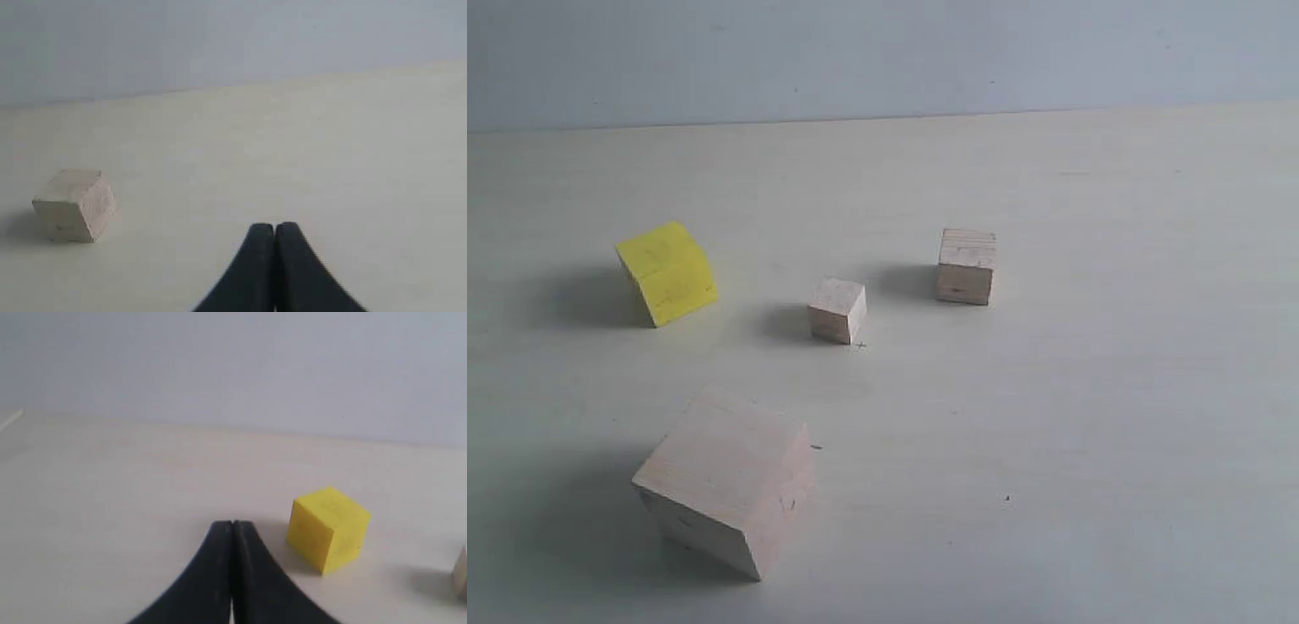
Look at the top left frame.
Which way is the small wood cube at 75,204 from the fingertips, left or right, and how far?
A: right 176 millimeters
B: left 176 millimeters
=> B: left 176 millimeters
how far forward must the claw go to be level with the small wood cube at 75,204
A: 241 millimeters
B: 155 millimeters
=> A: 241 millimeters
